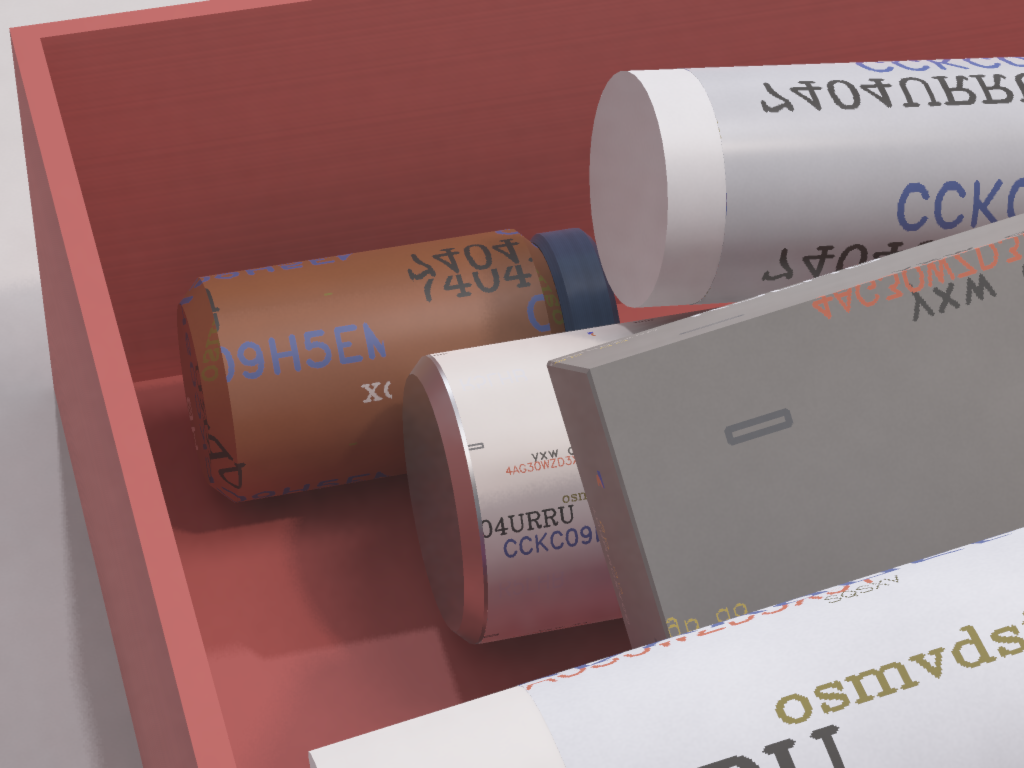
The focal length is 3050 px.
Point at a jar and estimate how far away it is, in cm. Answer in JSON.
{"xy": [353, 345], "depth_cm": 79.6}
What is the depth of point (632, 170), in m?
0.758
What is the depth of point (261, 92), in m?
0.823
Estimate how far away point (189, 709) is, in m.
0.598
